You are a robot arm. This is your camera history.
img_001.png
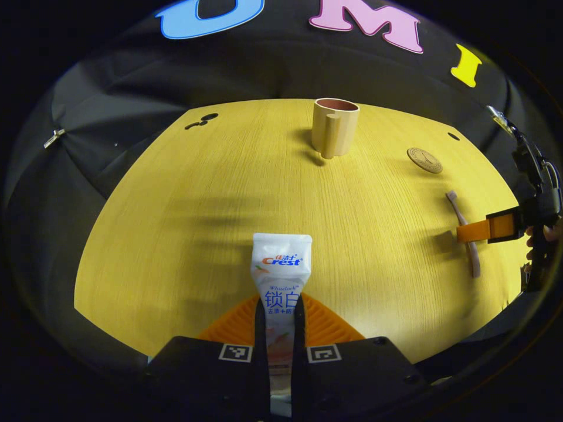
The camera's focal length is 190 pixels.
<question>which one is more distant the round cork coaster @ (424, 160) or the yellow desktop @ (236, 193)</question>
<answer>It's the round cork coaster.</answer>
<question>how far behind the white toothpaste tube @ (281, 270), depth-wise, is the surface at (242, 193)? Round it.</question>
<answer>I'd say 6 inches.</answer>
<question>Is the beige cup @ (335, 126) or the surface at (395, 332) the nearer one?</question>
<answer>That would be the surface at (395, 332).</answer>
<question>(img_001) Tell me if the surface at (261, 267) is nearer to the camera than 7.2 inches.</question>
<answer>yes</answer>
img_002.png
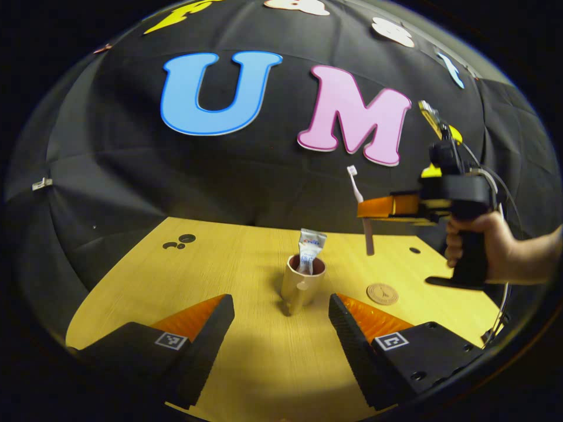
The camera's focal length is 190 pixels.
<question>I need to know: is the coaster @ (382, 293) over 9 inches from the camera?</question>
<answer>yes</answer>
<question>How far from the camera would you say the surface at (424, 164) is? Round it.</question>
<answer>That's 21 inches.</answer>
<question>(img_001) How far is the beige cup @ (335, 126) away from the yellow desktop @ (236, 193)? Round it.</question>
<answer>The distance is about 7 inches.</answer>
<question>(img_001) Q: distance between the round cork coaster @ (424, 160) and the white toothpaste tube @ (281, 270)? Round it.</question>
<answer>Roughly 16 inches.</answer>
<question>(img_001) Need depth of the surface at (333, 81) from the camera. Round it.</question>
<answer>Approximately 17 inches.</answer>
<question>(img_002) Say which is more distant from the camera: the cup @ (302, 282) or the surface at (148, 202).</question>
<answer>The surface at (148, 202) is deeper.</answer>
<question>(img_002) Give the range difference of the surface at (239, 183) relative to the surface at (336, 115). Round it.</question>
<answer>The surface at (239, 183) is farther by 4 inches.</answer>
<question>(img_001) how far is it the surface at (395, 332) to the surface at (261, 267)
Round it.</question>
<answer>About 7 inches, straight-line.</answer>
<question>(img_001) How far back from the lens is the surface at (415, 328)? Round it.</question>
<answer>Roughly 5 inches.</answer>
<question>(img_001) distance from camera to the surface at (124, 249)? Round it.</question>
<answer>About 8 inches from the camera.</answer>
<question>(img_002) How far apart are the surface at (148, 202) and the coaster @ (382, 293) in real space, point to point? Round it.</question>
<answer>31 inches</answer>
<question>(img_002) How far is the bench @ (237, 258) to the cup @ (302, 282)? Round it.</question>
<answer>Best guess: 9 inches.</answer>
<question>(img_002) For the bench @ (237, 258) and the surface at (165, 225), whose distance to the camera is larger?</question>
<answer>Probably the surface at (165, 225).</answer>
